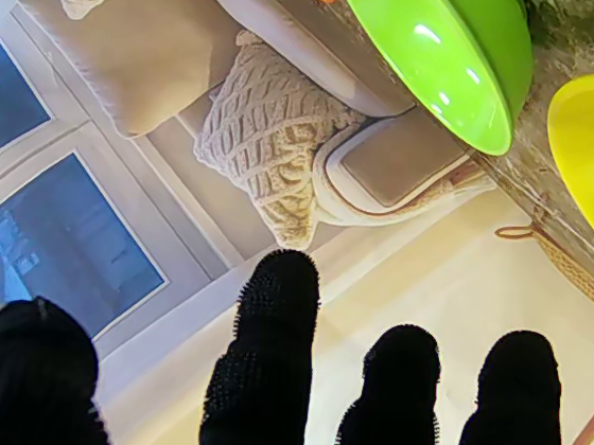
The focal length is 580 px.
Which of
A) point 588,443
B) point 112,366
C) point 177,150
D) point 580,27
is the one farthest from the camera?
point 177,150

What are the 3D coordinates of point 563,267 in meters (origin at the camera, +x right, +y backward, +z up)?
(0.260, -0.553, -0.044)

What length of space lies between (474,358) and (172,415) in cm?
29.0

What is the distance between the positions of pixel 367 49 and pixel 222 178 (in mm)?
210

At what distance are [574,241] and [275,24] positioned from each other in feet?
1.418

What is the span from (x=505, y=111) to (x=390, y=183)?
323 millimetres

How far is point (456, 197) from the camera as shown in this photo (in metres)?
0.595

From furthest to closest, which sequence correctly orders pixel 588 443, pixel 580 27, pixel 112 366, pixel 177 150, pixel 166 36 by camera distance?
pixel 166 36
pixel 177 150
pixel 112 366
pixel 588 443
pixel 580 27

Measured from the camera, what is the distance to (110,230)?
2.126ft

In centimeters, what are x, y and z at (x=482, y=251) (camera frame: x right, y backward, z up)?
(18.7, -57.6, -3.0)

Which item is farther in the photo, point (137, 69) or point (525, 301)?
point (137, 69)

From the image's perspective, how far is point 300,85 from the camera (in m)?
0.687

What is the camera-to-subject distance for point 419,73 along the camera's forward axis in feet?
1.162

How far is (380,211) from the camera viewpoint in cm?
58.5

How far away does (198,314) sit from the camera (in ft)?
1.878

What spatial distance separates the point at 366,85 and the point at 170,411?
403 mm

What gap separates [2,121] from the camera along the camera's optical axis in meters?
0.750

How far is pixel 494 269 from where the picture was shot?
56.8 cm

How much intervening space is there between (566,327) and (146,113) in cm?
51.6

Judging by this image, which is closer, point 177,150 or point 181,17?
point 177,150

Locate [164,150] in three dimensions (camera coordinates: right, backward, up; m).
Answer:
(-0.149, -0.674, 0.080)

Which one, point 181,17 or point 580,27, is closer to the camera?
point 580,27

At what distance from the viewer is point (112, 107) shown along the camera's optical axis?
27.98 inches
